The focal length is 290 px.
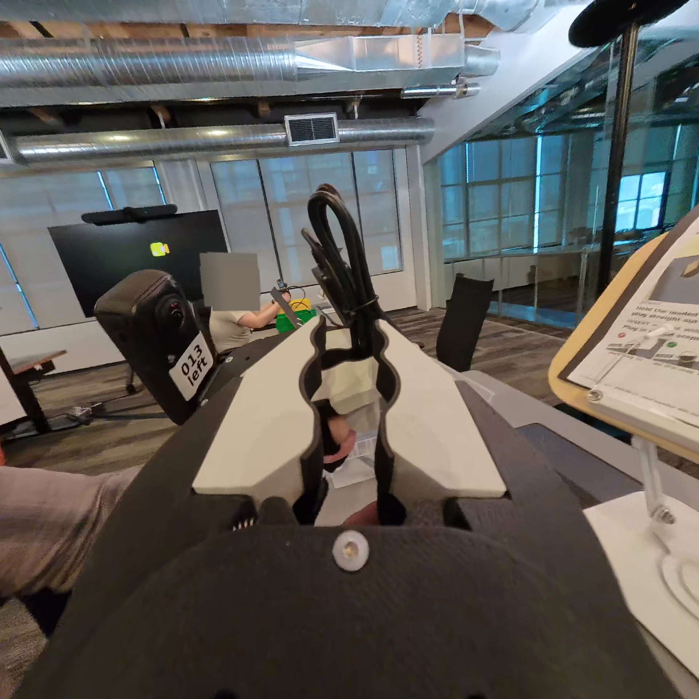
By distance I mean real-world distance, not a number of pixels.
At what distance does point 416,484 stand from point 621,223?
576.0 centimetres

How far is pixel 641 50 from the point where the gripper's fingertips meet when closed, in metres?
4.468

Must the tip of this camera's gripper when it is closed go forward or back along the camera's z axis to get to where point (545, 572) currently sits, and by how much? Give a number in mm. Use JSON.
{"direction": "back", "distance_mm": 102}

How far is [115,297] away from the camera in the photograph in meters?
0.150

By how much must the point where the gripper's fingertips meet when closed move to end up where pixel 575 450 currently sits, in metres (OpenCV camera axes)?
(0.357, 0.174, 0.312)

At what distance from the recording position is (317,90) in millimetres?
2875

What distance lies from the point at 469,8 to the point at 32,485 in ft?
12.053

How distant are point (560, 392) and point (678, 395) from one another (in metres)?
0.094

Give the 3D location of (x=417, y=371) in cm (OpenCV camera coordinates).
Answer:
(2.3, 0.7, 9.8)

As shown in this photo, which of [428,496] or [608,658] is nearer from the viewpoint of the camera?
[608,658]

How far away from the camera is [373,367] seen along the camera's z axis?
162 mm

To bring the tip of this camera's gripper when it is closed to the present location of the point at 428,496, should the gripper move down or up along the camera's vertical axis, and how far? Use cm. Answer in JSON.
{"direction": "down", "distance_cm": 4.7}

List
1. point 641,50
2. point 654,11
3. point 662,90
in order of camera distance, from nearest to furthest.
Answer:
point 654,11 < point 641,50 < point 662,90

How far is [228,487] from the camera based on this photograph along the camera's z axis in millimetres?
63

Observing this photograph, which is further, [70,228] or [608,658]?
[70,228]

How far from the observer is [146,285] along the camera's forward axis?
6.22 inches

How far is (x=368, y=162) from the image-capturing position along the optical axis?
16.265 ft

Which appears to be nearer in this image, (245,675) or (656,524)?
(245,675)

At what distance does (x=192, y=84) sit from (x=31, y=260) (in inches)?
141.35

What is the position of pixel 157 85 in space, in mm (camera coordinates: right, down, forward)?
(-1630, -2240, 2484)

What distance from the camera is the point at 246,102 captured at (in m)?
3.759

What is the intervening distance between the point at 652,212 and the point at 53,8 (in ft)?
20.645

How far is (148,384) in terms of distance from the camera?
0.588 feet

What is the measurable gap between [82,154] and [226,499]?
521.1 centimetres

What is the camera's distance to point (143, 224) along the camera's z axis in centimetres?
318.3

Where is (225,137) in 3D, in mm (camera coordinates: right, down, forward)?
(-1574, -2696, 3734)

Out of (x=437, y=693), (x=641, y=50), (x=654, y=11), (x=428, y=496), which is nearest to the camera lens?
(x=437, y=693)
